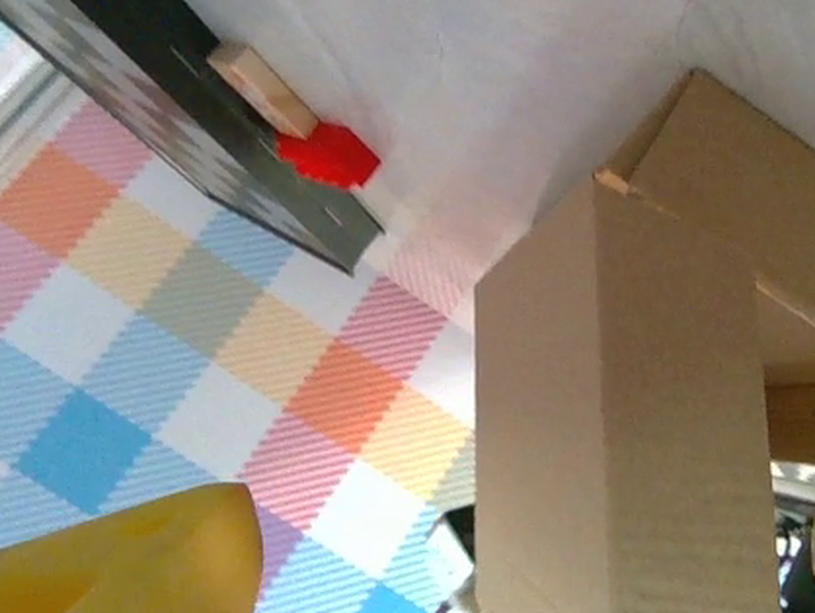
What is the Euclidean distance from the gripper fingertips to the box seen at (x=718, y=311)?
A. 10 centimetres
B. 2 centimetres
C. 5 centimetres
A. 10 centimetres

